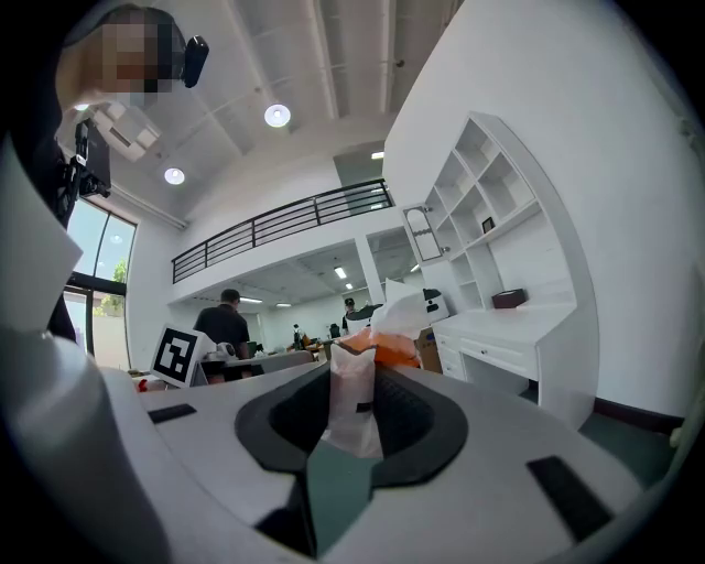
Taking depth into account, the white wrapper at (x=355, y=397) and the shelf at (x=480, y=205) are 5.2 ft apart.
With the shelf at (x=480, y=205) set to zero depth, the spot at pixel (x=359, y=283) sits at 17.9 ft.
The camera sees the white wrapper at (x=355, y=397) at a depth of 0.3 ft.
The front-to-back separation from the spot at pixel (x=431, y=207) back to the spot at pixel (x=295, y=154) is 6.5 ft.
